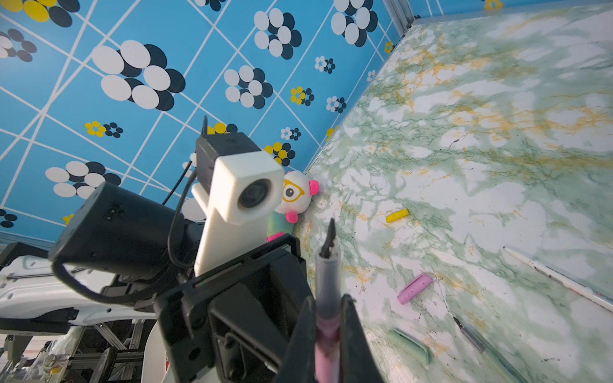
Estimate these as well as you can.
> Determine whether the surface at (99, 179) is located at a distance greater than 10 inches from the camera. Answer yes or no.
yes
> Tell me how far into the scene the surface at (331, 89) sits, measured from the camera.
24.8 inches
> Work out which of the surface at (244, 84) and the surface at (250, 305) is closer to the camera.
the surface at (250, 305)
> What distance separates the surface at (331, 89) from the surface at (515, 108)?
16.9 inches
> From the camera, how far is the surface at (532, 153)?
11.5 inches
